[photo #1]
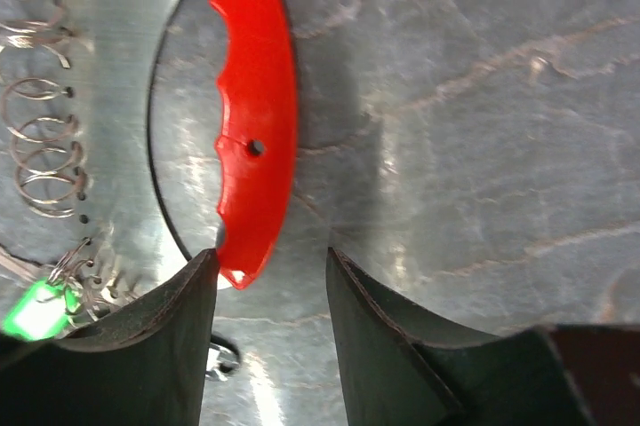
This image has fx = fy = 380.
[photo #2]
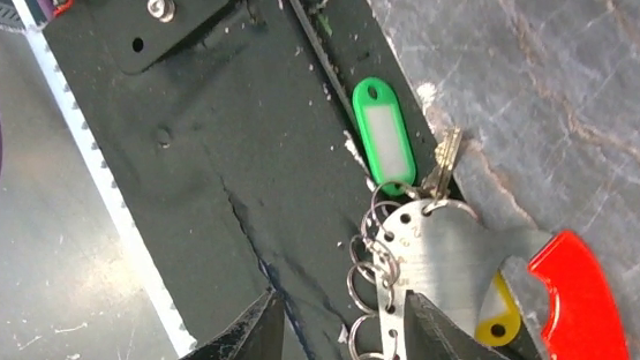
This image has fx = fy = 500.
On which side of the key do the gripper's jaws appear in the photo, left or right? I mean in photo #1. right
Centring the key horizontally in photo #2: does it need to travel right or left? left
